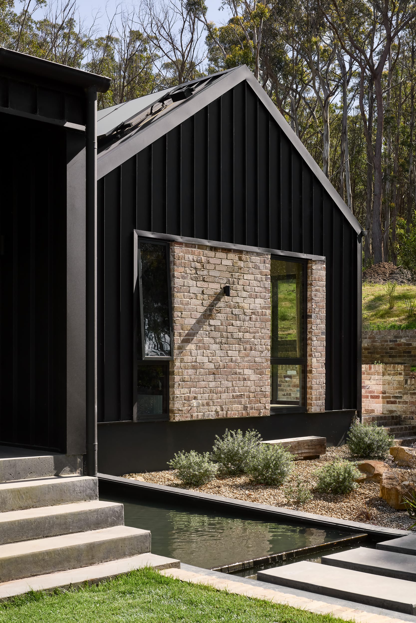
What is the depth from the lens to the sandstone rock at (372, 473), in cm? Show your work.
Opposite edges: (357, 466), (388, 466)
Physical size across the view ≈ 36.2 cm
Apparent size = 388 − 357 = 31 px
Focal length ≈ 640 px
Distance = focal length × physical size ÷ apparent size = 640 × 36.2 ÷ 31 = 747.4 cm
